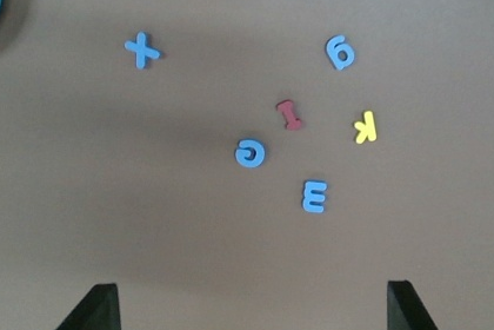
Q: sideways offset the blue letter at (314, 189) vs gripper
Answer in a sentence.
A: I'd say 4.7 centimetres right.
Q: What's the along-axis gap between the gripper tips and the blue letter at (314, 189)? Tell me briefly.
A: Roughly 34.0 centimetres.
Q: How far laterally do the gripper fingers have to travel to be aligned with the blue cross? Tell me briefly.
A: For the blue cross: 13.9 centimetres left.
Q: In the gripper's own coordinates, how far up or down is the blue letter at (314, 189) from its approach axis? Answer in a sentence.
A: Move 5.3 centimetres down.
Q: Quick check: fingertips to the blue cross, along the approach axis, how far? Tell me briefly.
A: About 32.8 centimetres along the axis.
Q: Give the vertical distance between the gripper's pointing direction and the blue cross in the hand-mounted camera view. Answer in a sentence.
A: You need 10.2 centimetres up.
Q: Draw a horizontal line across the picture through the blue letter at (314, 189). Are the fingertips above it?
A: No.
